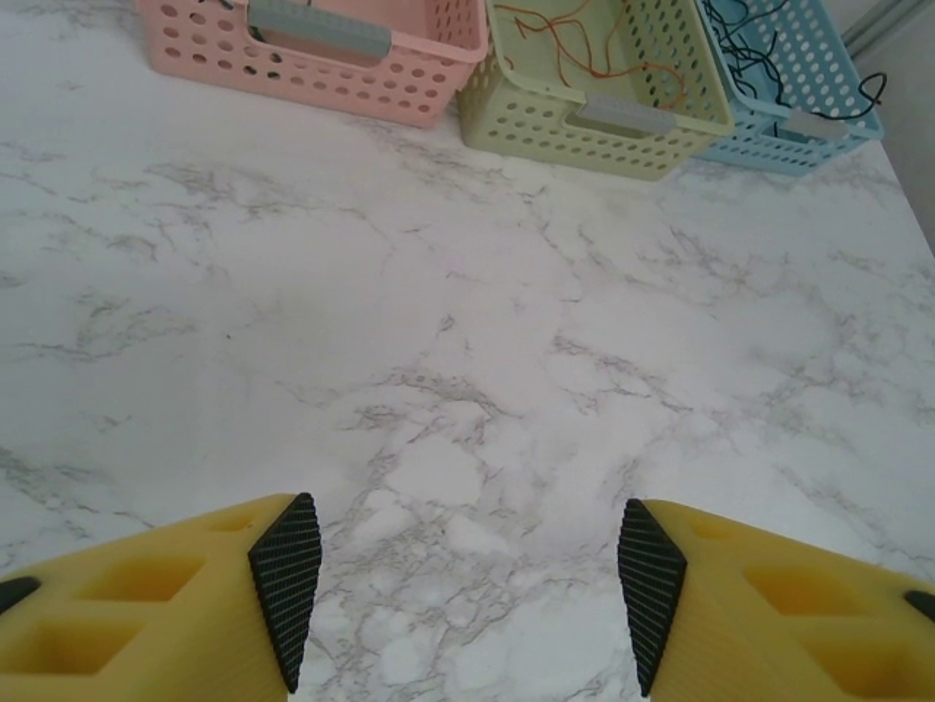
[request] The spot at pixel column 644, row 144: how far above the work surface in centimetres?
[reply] 4.8
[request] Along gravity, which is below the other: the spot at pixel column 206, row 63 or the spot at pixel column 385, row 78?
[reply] spot at pixel column 206, row 63
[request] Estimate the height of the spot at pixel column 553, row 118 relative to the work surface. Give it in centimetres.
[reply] 5.3
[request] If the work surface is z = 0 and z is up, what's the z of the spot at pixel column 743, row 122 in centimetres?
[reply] 6.3
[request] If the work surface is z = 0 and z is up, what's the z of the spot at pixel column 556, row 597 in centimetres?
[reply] 0.0
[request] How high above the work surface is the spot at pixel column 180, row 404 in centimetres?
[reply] 0.0
